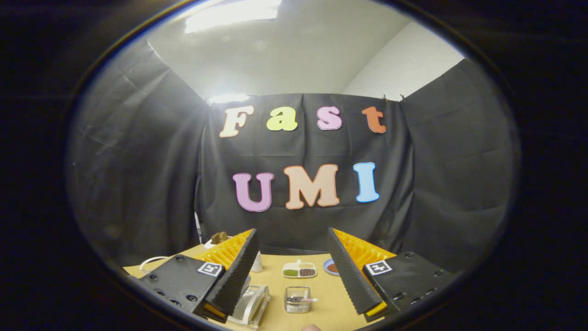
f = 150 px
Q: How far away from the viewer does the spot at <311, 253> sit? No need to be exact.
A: Roughly 836 mm
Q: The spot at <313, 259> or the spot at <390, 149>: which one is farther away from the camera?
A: The spot at <390, 149>
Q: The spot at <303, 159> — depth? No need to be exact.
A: Roughly 986 mm
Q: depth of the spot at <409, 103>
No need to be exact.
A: Roughly 901 mm
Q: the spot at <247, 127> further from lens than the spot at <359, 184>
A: Yes
